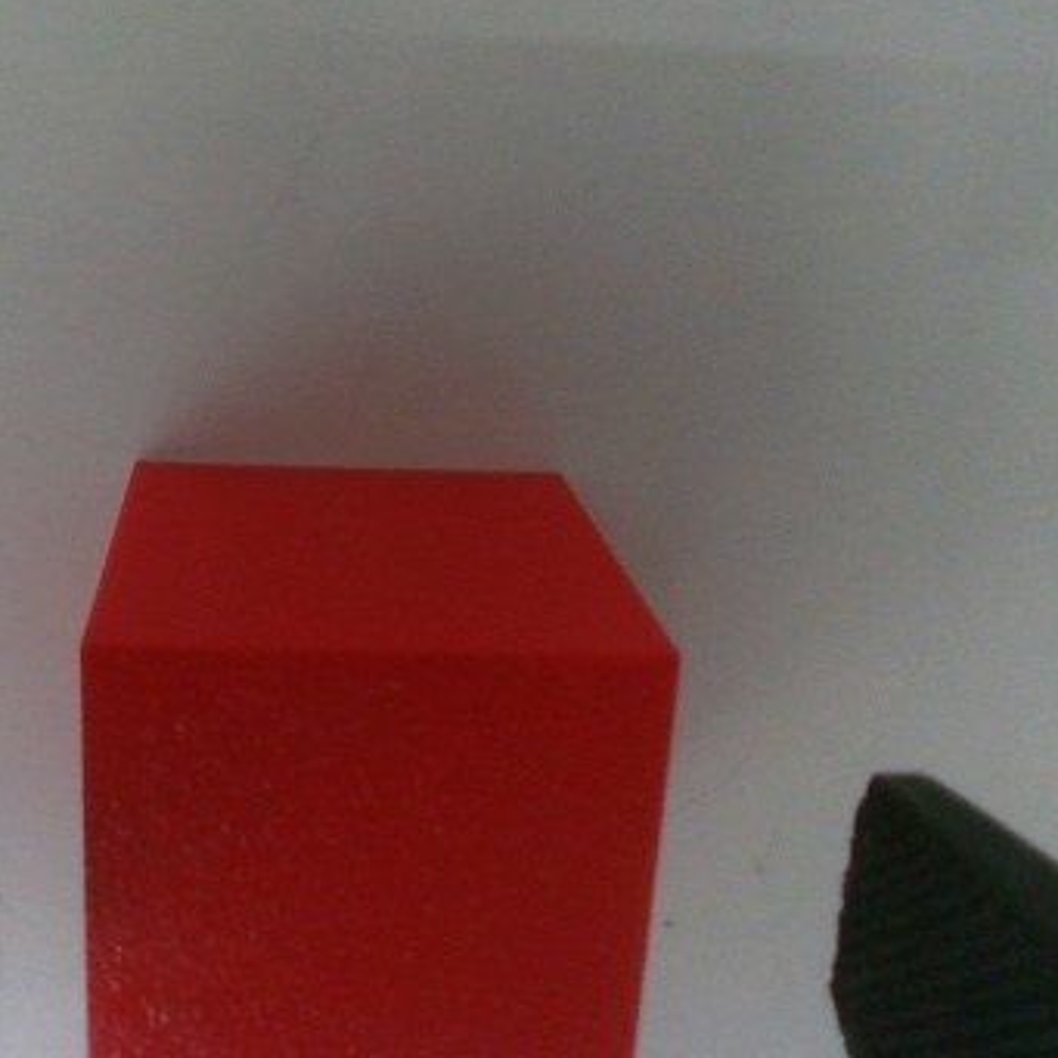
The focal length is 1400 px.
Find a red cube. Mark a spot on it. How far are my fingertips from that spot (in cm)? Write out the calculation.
Where the fingertips would meet: at (410, 885), depth ≈ 11.9 cm
Red cube: at (376, 780), depth ≈ 11.2 cm
Ahead = object depth - fingertip depth = 11.2 - 11.9 = -0.7 cm
Right of the fingertips ≈ -0.3 cm
Down from the fingertips ≈ -1.0 cm
Total distance = sqrt(ahead^2 + right^2 + down^2) = sqrt((-0.7)^2 + (-0.3)^2 + (-1.0)^2) = 1.3 cm
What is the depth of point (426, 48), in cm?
14.6
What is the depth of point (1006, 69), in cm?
14.9
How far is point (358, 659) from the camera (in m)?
0.109
